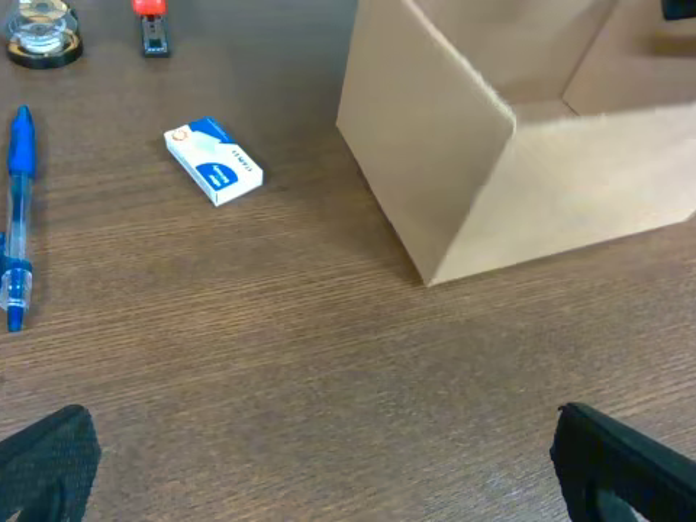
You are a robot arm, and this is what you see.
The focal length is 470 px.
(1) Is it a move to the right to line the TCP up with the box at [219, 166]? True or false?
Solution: false
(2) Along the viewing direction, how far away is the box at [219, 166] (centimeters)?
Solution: 25.3
